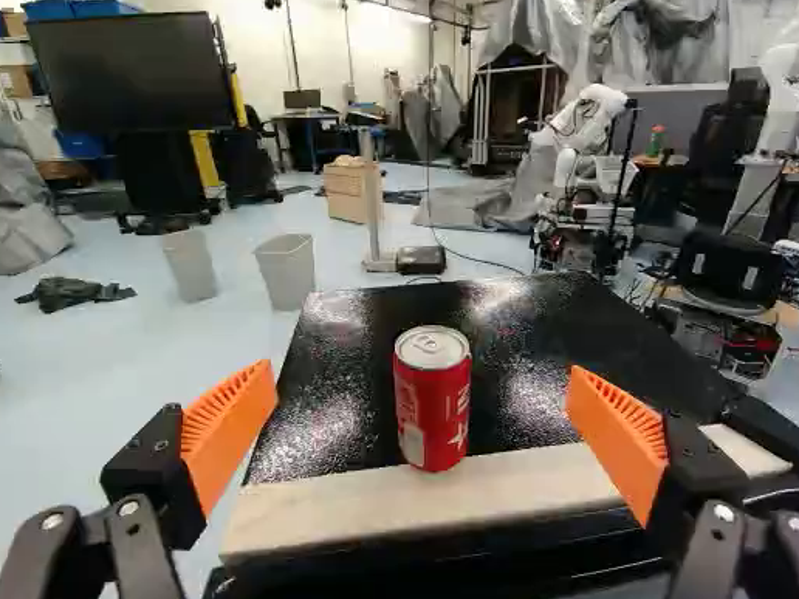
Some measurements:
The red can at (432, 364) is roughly 55 millimetres across.
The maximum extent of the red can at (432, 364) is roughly 120 millimetres.
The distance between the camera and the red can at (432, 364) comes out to 261 millimetres.
